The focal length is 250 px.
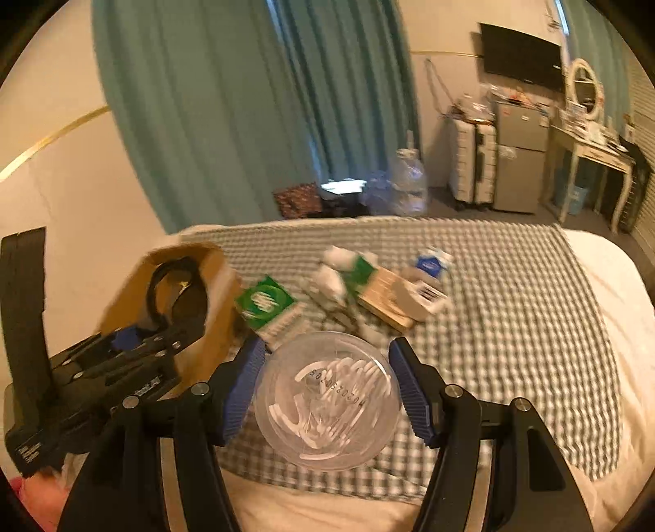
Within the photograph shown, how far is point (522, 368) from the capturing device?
0.259 meters

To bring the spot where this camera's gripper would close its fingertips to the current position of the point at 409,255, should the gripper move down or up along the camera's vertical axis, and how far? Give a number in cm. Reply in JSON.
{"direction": "up", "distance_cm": 6.9}

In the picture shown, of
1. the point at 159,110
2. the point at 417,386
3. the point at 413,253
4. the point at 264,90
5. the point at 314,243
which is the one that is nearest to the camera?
the point at 417,386

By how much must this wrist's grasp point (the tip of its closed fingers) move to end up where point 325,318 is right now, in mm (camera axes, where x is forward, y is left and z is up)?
(290, 5, -41)

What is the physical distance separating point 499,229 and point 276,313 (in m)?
0.481

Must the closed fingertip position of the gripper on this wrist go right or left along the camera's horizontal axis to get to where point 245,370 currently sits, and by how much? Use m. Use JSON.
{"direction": "left", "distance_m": 0.033}

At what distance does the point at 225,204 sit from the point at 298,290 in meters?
0.849

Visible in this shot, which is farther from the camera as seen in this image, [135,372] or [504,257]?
[504,257]

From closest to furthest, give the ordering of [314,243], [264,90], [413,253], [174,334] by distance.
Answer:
[174,334]
[413,253]
[314,243]
[264,90]

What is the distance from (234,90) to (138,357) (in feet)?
4.730

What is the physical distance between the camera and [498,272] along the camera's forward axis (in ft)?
1.264

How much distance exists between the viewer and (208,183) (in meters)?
0.988

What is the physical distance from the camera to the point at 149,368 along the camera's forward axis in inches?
3.97

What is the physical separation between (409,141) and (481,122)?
2.193 feet

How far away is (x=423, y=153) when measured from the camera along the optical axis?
1.707 m

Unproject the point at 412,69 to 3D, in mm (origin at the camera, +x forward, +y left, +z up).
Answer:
(1279, -604, 1454)

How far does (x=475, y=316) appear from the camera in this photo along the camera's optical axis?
340mm

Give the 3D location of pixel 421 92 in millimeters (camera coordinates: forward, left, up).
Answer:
(1388, -684, 1315)

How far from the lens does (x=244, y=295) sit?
1.268 feet

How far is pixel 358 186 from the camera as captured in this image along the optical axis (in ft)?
6.564

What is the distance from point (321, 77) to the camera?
1.543 meters

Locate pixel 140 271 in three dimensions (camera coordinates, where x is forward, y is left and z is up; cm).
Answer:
(41.5, 38.7, 0.2)

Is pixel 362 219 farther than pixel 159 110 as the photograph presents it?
No

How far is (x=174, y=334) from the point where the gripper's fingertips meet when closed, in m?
0.100

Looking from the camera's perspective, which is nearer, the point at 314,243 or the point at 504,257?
the point at 504,257

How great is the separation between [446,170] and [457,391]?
2062 mm

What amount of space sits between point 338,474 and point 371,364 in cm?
24.0
